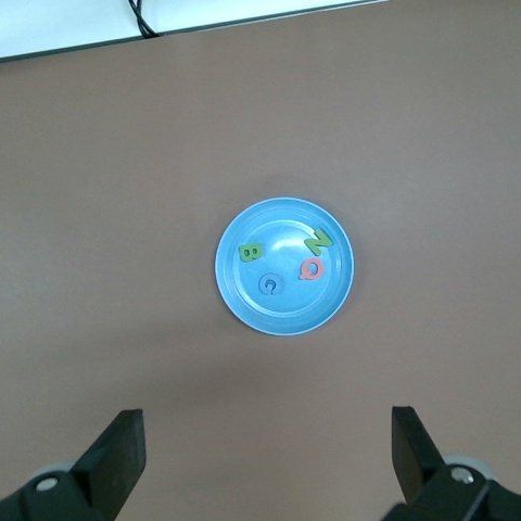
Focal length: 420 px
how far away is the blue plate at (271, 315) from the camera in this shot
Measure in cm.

61.5cm.

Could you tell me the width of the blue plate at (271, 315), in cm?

19.9cm.

